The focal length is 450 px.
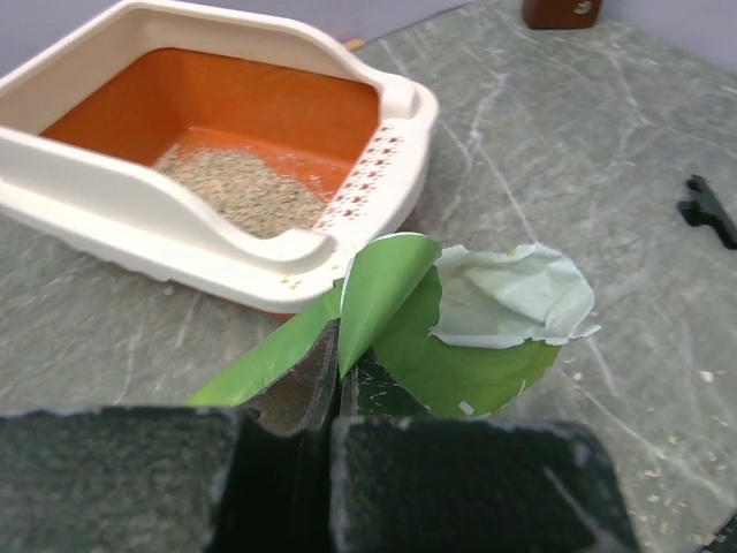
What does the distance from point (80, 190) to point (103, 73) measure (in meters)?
0.191

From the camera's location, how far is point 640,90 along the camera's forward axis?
60.6cm

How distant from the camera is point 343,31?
0.717m

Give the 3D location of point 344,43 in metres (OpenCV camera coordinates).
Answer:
(-0.036, -0.387, 0.733)

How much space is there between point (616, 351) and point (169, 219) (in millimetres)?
387

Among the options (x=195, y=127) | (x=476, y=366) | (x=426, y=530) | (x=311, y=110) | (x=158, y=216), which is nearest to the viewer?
(x=426, y=530)

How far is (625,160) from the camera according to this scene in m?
0.528

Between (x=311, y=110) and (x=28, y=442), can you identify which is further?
(x=311, y=110)

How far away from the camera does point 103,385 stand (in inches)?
15.99

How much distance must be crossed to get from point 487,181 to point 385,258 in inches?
17.04

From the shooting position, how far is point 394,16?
745 millimetres

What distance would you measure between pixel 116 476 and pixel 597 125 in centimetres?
65.5

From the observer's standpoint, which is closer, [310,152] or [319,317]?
[319,317]

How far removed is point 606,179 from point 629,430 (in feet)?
0.955

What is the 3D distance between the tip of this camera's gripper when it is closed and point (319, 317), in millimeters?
11

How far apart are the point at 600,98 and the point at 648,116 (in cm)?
6.5

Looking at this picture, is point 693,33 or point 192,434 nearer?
point 192,434

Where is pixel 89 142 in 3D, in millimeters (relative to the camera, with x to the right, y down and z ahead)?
(-294, -145, 472)

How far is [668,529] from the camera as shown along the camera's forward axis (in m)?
0.314

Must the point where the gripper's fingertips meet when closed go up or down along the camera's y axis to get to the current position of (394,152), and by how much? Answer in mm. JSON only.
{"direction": "up", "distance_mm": 129}

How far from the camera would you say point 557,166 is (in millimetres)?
530

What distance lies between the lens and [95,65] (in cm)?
45.5

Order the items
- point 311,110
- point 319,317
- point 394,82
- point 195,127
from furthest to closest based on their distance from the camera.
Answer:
1. point 195,127
2. point 311,110
3. point 394,82
4. point 319,317

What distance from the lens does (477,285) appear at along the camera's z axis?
19.2 cm

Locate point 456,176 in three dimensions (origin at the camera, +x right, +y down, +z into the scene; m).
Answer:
(0.105, -0.121, 0.530)

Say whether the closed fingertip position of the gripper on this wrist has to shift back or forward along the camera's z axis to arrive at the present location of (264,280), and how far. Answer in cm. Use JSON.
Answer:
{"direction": "forward", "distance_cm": 17.4}

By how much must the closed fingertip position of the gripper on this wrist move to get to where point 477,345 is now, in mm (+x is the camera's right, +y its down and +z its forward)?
(49, 8, 28)
